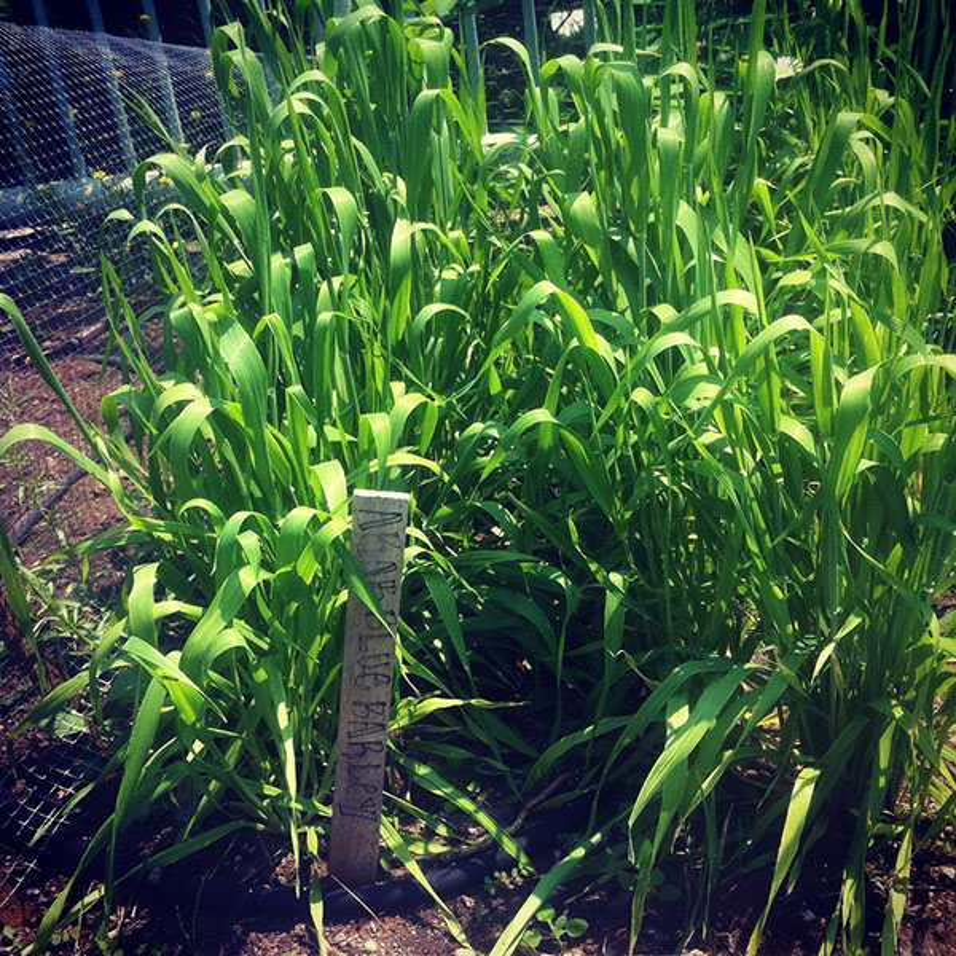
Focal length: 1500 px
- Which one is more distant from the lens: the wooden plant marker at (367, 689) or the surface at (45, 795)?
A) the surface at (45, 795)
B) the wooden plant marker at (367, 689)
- A
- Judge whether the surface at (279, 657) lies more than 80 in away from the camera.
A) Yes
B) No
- B
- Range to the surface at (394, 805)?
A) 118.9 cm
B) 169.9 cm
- A
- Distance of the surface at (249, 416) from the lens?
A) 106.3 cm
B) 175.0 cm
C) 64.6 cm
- A
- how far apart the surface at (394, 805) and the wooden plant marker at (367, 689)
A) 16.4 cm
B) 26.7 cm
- A
